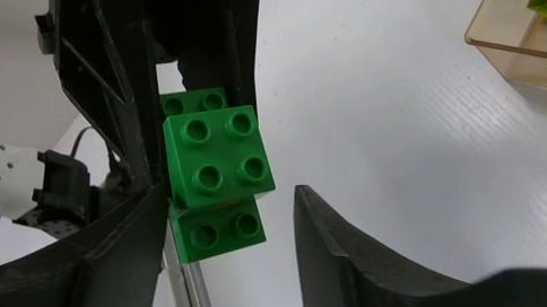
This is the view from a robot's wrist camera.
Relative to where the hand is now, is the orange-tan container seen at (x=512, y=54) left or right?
right
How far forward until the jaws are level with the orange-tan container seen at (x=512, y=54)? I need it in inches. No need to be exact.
approximately 5 inches
